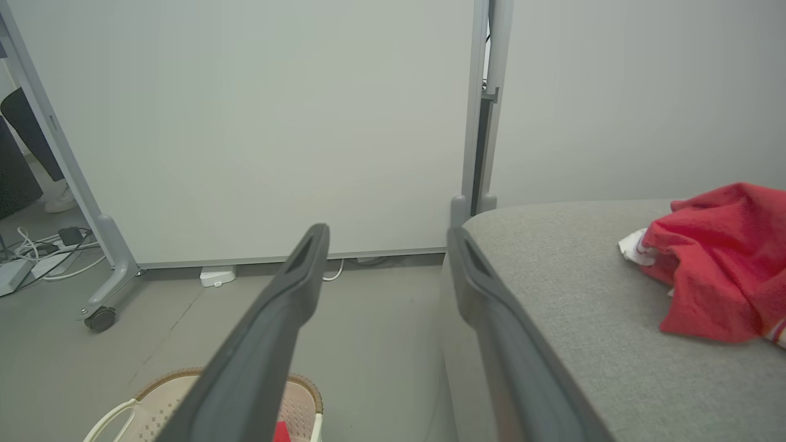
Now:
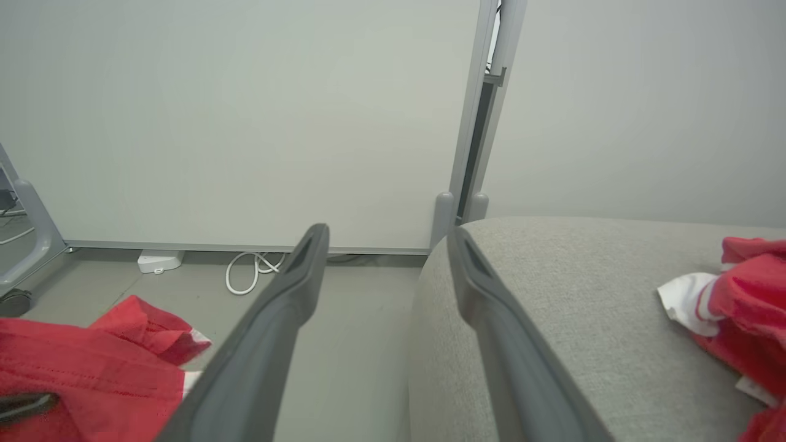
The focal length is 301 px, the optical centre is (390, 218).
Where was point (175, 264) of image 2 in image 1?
[231, 277]
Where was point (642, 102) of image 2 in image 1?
[621, 102]
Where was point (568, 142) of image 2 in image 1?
[560, 142]
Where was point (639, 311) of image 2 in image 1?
[603, 257]
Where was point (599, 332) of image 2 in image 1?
[572, 272]
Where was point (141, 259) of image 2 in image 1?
[202, 275]
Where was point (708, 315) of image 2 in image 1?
[643, 249]
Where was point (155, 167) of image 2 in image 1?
[214, 195]
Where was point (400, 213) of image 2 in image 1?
[420, 216]
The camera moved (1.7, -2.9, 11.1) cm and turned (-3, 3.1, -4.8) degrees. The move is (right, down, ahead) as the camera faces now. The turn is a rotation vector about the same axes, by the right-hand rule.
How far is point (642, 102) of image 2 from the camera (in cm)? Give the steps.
Match in image 1: (621, 102)
Lens distortion: too large to triangulate
Estimated depth ≈ 57.7 cm
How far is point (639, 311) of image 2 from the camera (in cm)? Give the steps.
Match in image 1: (603, 257)
Lens distortion: too large to triangulate
Estimated depth ≈ 23.3 cm
